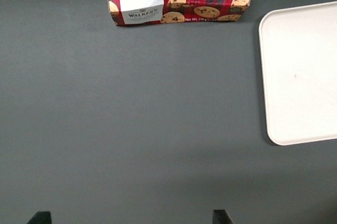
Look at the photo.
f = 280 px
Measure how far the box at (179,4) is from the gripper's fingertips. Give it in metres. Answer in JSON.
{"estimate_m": 0.405}
